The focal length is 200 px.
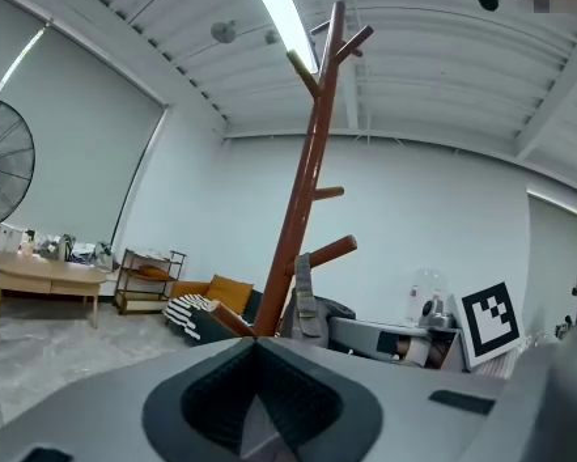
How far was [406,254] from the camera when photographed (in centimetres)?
180.9

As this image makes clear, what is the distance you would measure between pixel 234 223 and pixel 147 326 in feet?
5.227

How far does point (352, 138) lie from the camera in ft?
7.552

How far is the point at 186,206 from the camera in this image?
2.435 m

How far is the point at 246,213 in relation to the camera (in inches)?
97.11

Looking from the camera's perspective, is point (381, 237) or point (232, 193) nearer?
point (381, 237)

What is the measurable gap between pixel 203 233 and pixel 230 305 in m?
1.137

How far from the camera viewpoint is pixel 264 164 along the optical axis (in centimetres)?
258.6

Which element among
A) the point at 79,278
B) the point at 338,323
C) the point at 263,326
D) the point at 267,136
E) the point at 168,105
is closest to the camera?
the point at 338,323

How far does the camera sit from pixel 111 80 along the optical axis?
1.321 metres

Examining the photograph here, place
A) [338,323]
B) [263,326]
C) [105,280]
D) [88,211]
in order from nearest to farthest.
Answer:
[338,323], [263,326], [105,280], [88,211]

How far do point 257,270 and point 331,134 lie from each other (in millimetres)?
1916

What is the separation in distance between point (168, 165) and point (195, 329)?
1.911 meters

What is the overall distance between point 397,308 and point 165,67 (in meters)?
3.536

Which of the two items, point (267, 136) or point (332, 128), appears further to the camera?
point (267, 136)

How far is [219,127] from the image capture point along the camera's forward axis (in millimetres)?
2682

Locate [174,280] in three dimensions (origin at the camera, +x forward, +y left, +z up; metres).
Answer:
(2.050, 1.340, -0.591)

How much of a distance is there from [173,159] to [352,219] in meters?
2.216

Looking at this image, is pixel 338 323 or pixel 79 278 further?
pixel 79 278

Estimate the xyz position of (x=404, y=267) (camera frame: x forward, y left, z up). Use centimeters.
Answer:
(178.2, -111.4, -33.1)

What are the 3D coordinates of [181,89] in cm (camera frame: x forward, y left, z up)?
(193.1, 123.9, 178.4)

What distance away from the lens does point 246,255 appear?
2.317 meters

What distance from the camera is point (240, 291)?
2081mm
